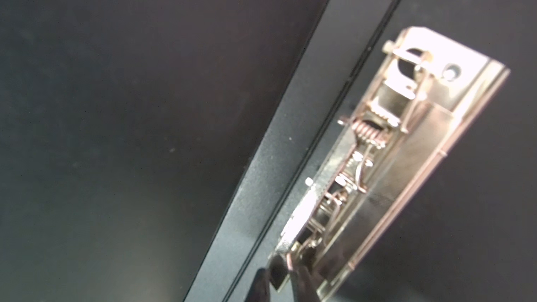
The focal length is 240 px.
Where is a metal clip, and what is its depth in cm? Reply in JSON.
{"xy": [386, 146], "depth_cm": 7.3}
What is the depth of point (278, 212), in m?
0.10
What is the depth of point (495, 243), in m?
0.07
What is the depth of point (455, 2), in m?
0.06
